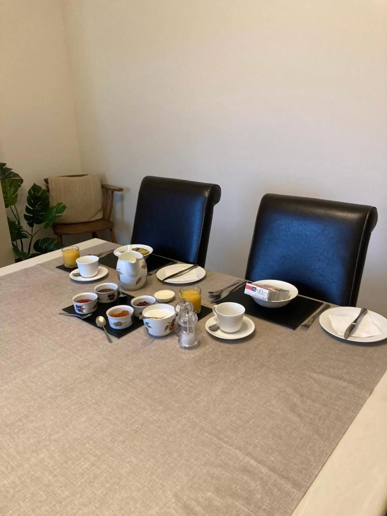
What's the distance from my viewpoint to the white side plate seen at (182,277) (m)? Round it. -> around 2.1 m
Between the folded white napkin seen at (360,328) and the cream knitted cushion, which is nearer the lens? -> the folded white napkin
closer one? the white saucer seen at (236,334) / the spot at pixel (17,20) -> the white saucer seen at (236,334)
Tell me the distance from the camera to the black rectangular placemat seen at (121,301). Give it in m. Round it. -> around 1.9 m
